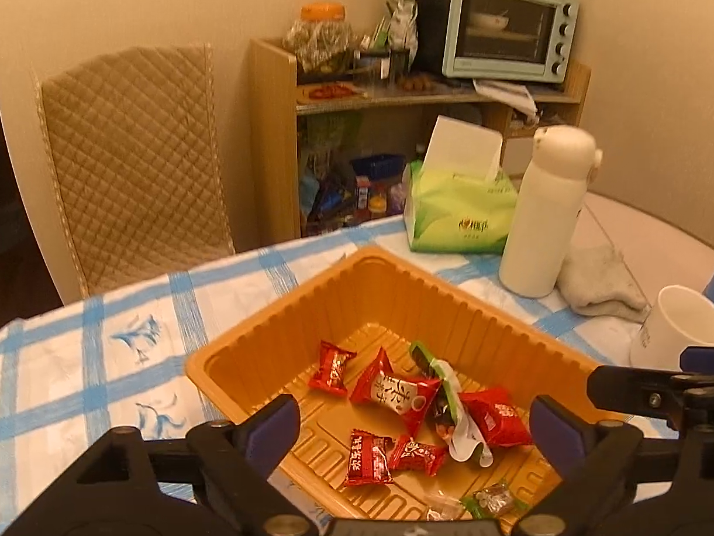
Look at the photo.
Would the white flask go between two walls 0.1 m apart? (yes/no)
Answer: yes
From the white mug at column 684, row 311, how far is the orange plastic tray at column 372, row 301 in meters? A rough figure will do.
Answer: 0.32
From this vantage point, how far off is the orange plastic tray in meters? A rough figure will do.
Answer: 0.42
